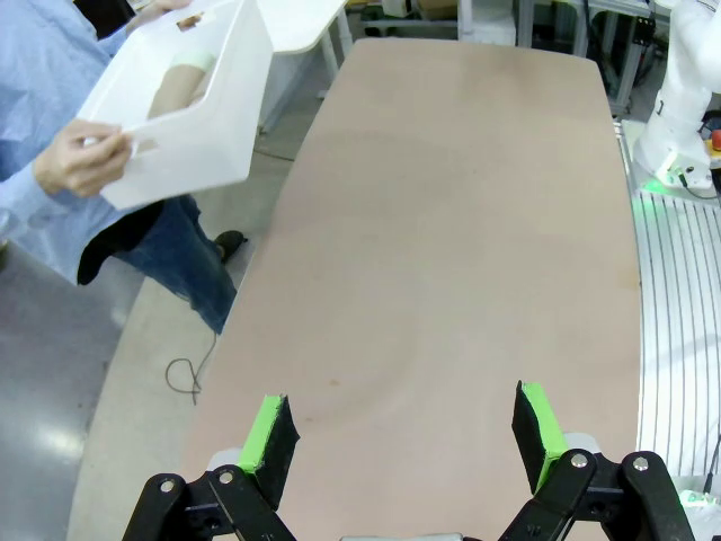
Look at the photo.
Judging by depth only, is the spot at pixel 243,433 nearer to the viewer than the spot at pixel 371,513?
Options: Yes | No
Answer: No
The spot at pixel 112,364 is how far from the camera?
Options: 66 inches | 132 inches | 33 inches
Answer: 66 inches
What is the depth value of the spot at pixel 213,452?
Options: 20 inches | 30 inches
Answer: 20 inches
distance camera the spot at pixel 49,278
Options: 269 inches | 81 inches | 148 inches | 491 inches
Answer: 81 inches
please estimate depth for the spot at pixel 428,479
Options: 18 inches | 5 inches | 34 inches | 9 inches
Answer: 18 inches
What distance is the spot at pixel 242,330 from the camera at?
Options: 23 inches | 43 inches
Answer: 23 inches
